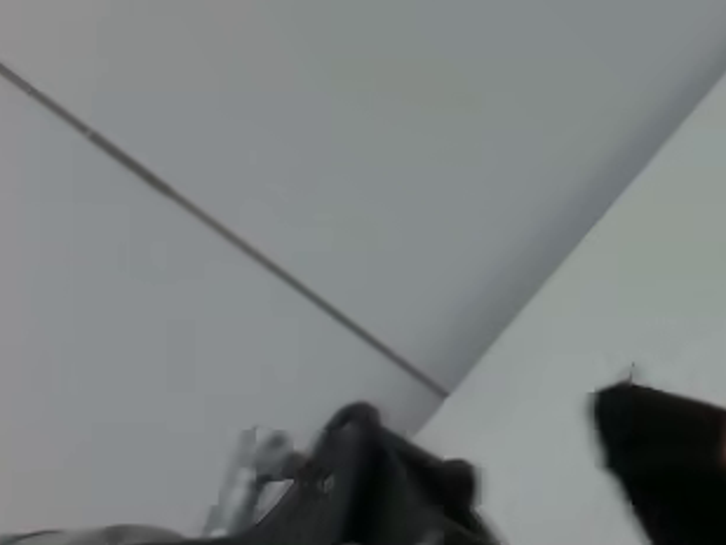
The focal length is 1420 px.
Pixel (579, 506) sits 56.6 cm from the camera.
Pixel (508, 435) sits 63.1 cm from the camera.
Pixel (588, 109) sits 68.5 cm from the camera.
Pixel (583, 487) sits 57.1 cm from the camera.
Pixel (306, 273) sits 68.4 cm from the camera.
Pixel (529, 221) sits 70.0 cm from the camera.
